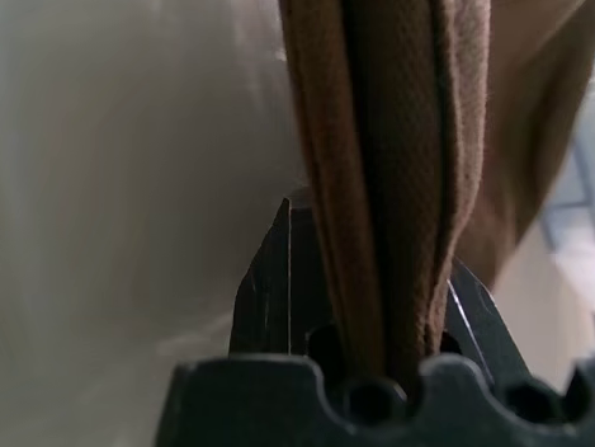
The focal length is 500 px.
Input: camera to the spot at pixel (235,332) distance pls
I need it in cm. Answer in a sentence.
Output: The camera is separated from the spot at pixel (235,332) by 6.7 centimeters.
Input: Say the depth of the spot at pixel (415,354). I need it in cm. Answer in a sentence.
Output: The z-distance from the camera to the spot at pixel (415,354) is 6.3 centimeters.
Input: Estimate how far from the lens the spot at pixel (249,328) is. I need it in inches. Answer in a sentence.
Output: The estimated depth of the spot at pixel (249,328) from the camera is 2.6 inches.
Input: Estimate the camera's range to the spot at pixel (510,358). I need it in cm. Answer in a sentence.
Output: The spot at pixel (510,358) is at a depth of 6.4 centimeters.
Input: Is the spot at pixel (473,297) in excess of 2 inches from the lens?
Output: yes
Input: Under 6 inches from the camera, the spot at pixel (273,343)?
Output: yes
